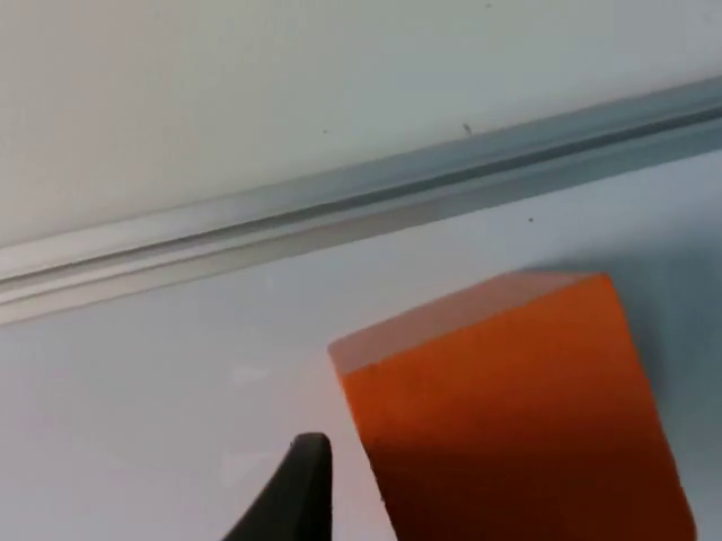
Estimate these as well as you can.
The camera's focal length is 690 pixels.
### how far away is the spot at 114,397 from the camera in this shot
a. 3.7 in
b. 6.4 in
b. 6.4 in

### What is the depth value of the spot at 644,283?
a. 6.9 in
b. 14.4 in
a. 6.9 in

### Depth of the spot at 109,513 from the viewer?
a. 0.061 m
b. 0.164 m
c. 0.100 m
b. 0.164 m

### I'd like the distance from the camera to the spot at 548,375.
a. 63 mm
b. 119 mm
b. 119 mm

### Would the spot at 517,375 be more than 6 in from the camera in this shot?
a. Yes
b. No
b. No

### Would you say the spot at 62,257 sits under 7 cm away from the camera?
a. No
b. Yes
a. No

